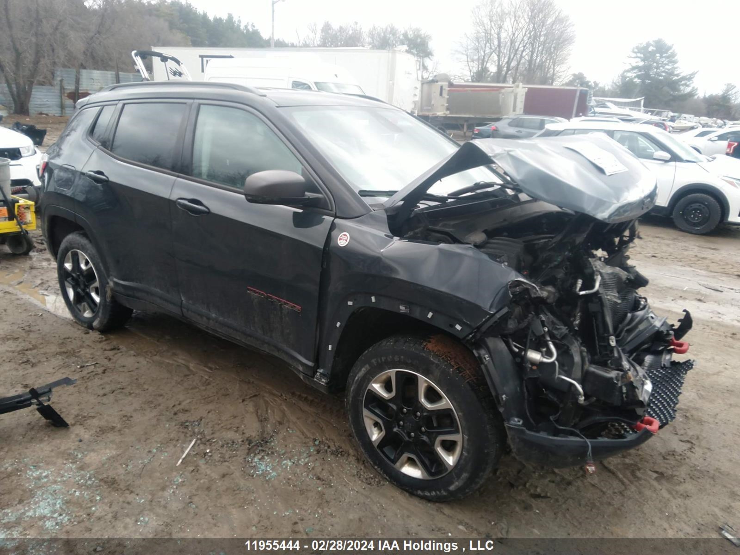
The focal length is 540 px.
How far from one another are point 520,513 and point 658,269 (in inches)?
209

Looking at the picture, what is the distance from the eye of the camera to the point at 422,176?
8.52 ft

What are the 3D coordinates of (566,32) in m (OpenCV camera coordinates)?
(19.80, -24.64, 54.62)

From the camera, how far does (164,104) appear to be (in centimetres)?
368

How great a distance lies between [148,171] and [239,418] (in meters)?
1.74

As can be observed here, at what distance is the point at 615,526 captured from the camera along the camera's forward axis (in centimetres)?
260

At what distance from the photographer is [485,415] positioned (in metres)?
2.38

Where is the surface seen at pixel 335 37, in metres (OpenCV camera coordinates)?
(-4.04, -28.26, 63.78)

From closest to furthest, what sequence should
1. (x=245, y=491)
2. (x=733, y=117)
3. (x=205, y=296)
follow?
(x=245, y=491) → (x=205, y=296) → (x=733, y=117)

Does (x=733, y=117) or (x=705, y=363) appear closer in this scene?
(x=705, y=363)

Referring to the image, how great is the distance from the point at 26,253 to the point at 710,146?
19.8 metres

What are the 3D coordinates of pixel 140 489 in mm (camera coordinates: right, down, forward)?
(-1153, 1064, 2723)

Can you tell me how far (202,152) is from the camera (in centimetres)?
340

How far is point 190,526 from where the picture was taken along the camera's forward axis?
8.23 ft

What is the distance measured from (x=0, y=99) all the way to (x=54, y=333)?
103ft

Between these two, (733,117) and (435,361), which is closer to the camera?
(435,361)

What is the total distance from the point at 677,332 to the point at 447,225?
5.28 ft

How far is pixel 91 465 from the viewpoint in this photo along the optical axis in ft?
9.47

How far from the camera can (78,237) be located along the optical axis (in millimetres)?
4297

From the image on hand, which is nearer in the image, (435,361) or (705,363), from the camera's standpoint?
(435,361)

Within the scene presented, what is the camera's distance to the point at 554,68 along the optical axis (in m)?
56.9

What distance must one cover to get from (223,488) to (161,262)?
5.24ft

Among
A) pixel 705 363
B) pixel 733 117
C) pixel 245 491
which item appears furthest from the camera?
pixel 733 117
